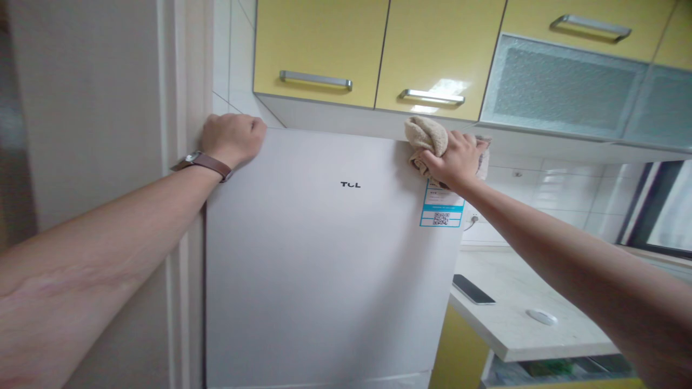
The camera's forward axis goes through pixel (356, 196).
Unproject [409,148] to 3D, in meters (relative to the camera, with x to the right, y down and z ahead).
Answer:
(0.104, -0.126, 0.328)

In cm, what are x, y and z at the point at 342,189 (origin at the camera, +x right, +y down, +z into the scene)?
(-2.7, -2.0, 32.8)

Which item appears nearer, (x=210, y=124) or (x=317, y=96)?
(x=210, y=124)

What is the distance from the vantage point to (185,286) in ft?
1.045

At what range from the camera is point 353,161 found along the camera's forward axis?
1.060 feet

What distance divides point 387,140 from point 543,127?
0.690 m

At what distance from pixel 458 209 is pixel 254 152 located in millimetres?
431

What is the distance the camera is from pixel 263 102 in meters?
0.493

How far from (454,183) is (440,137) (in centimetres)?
10.6

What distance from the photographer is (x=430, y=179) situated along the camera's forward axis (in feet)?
1.133

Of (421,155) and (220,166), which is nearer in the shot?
(220,166)

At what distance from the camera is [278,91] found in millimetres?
476

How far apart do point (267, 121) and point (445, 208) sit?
60.8cm

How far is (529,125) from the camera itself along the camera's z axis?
0.583 metres

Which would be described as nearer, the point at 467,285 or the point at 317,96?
the point at 317,96

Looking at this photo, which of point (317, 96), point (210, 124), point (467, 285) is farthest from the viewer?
point (467, 285)

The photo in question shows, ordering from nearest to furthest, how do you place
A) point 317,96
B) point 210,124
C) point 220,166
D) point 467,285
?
point 220,166 → point 210,124 → point 317,96 → point 467,285

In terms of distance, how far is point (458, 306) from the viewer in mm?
547

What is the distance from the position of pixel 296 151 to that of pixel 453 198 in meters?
0.348

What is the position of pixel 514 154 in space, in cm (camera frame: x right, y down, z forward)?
(93.8, -33.8, 99.6)

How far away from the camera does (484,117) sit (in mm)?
554

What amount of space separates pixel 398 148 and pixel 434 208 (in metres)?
0.183

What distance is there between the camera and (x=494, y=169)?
3.344ft
